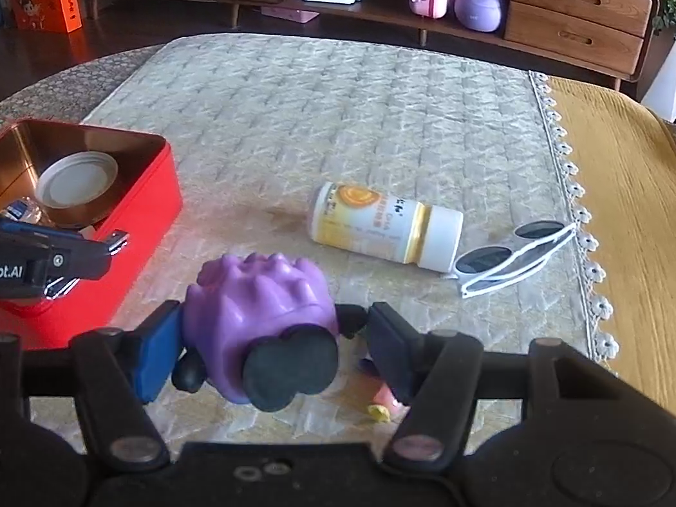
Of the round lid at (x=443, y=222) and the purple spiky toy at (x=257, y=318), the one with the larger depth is the round lid.
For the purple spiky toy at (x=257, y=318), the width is forty-three millimetres.
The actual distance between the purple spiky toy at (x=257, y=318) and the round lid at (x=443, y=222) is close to two hundred fifteen millimetres.
